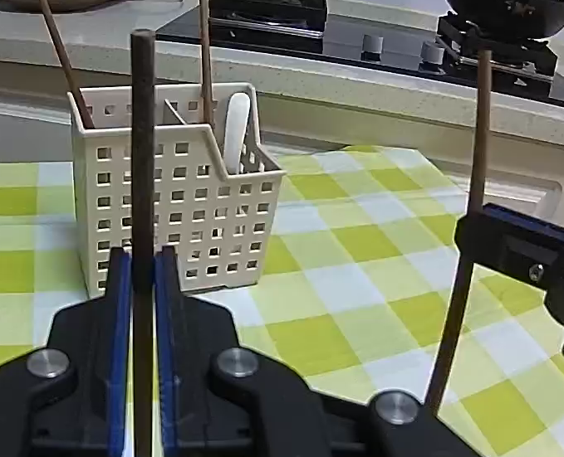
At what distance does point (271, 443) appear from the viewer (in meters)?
0.07

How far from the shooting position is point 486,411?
13.42 inches

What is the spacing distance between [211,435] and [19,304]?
1.083 feet

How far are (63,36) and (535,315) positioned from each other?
0.74 metres

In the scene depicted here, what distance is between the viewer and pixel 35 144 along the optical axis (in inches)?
30.67

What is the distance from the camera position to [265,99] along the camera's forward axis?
704 millimetres

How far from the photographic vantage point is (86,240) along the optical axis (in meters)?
0.33

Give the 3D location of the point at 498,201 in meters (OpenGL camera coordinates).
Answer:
(0.347, 0.029, -0.764)

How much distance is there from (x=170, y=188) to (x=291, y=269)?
0.16 m

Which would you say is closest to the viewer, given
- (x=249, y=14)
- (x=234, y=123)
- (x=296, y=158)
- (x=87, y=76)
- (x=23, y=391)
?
(x=23, y=391)

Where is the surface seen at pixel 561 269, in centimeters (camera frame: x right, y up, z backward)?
(8.5, -1.6, -13.7)

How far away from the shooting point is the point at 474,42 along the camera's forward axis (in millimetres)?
840

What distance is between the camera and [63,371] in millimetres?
76

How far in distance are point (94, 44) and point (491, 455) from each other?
0.69 metres

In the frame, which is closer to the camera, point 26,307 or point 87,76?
point 26,307

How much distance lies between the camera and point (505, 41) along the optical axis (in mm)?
847

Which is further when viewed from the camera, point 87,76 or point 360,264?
point 87,76
